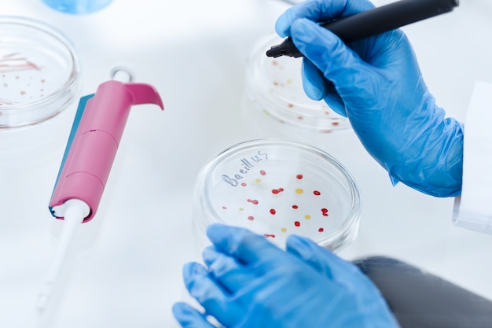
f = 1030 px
How much more depth does the surface at <162, 147> have than the surface at <255, 258>? Tell me briefly.
Answer: Around 4.1 inches deeper.
Depth estimate for the open petri dish at <278, 193>, please. Tell me briefly.
Answer: 22.8 inches from the camera.
The surface at <306, 34> — depth? Tell me briefly.
Answer: It's 20.8 inches away.
How much distance separates the camera from the surface at <189, 128>? Tell me briefly.
Answer: Approximately 24.2 inches.
distance the surface at <255, 258> and the open petri dish at <278, 193>
Tell me briefly.
Answer: I'd say 3.6 inches.
